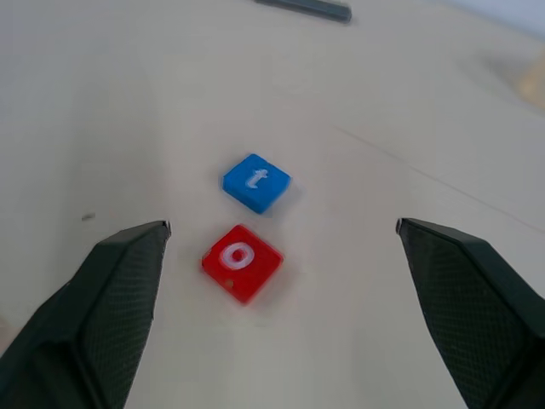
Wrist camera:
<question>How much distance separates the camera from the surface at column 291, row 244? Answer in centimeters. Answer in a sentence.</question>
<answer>The distance between the lens and the surface at column 291, row 244 is 19.0 centimeters.</answer>
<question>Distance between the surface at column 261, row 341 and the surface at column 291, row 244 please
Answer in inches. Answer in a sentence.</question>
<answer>The direct distance between the surface at column 261, row 341 and the surface at column 291, row 244 works out to 2.2 inches.</answer>
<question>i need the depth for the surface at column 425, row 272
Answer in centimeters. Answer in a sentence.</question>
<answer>From the lens, the surface at column 425, row 272 is about 8.8 centimeters away.</answer>
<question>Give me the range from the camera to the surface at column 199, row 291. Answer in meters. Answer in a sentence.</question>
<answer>Measured from the camera, the surface at column 199, row 291 is 0.164 meters away.</answer>
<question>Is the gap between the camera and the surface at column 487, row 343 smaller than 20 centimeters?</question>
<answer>Yep</answer>
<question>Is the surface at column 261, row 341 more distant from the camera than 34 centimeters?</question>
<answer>Nope</answer>
